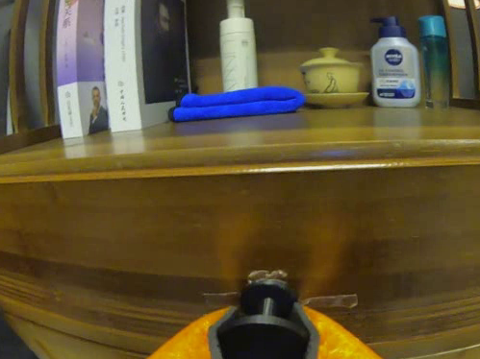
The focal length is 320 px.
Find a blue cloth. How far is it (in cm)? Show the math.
Position in the image: (267, 99)
Edges: (172, 108), (304, 97)
Apparent size = sqrt((304 - 172)**2 + (108 - 97)**2) = 132 px
Real size ~ 13.3 cm
Distance from the camera = focal length * real size / apparent size = 320 * 13.3 / 132 = 32.2 cm
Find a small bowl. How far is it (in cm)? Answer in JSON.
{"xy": [331, 75], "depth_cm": 32.5}
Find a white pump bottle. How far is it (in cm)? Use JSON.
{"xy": [238, 41], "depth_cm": 33.2}
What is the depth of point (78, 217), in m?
0.140
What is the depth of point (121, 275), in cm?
14.9
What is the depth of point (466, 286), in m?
0.136
